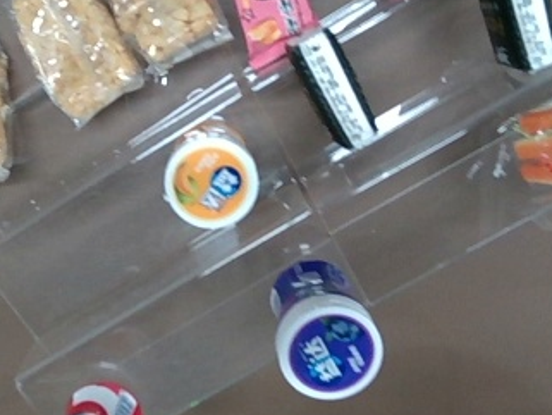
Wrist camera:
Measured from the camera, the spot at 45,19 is 488 millimeters away.
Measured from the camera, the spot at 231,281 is 584 millimeters away.
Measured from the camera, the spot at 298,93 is 543 millimeters away.
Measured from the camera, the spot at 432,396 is 623 millimeters away.
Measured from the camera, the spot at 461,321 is 607 millimeters away.
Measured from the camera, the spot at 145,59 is 489 millimeters away.
